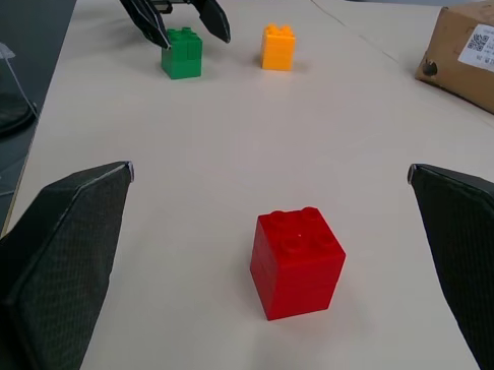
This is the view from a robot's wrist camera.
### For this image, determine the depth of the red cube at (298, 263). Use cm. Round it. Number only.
16

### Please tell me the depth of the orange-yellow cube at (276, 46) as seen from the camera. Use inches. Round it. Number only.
16

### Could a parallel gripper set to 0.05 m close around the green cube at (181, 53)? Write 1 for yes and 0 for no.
1

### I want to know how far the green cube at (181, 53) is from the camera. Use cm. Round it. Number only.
36

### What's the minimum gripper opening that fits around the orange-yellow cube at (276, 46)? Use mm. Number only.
33

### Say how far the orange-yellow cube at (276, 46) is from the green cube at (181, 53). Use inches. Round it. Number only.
4

